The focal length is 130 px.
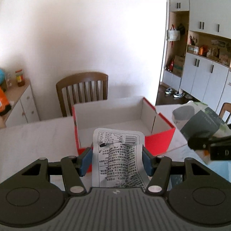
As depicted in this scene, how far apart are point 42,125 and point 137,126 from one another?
1.325 ft

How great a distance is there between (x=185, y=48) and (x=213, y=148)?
9.598 feet

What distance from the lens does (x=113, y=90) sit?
4.174ft

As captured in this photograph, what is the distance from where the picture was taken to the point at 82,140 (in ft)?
1.488

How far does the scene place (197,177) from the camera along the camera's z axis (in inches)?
2.38

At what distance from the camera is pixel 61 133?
1.565 feet

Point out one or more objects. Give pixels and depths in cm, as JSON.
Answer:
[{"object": "tissue pack", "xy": [199, 122], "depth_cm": 17.6}, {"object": "silver-white snack packet", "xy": [119, 138], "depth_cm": 16.1}, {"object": "white table", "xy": [19, 142], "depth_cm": 41.9}, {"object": "wooden chair", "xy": [85, 77], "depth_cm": 105.7}, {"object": "open red box", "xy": [160, 140], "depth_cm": 35.9}]

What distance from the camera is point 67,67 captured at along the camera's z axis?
3.343 feet

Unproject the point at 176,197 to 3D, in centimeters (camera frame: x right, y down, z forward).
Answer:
(2.8, 3.8, 4.9)

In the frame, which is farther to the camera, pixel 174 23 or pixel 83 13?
pixel 174 23

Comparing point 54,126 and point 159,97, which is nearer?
point 54,126

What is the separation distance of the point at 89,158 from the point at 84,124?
1.253 feet

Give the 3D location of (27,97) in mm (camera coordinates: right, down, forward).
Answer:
(-680, -144, 857)

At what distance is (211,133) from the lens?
16.1 centimetres

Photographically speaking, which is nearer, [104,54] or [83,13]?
[83,13]

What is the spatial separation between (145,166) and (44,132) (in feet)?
1.565

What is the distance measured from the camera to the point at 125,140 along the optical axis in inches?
6.32

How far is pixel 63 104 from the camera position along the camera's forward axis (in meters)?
1.037
